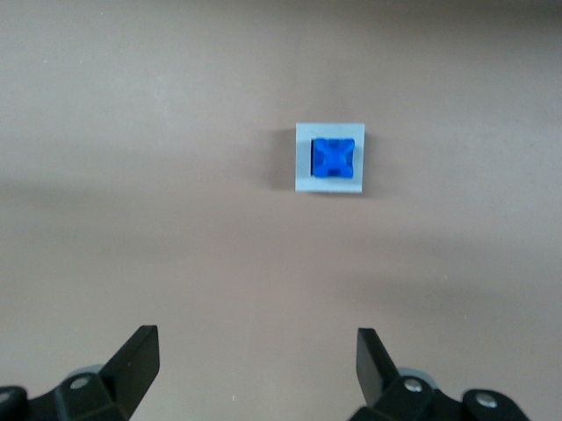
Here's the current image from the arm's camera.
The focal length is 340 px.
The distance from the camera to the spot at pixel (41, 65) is 52.9 cm.
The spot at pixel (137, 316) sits 58.8 cm from the camera.
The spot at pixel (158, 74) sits 52.3 cm from the camera.
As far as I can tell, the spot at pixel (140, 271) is 57.5 cm from the camera.
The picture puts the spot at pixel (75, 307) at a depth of 59.1 cm.
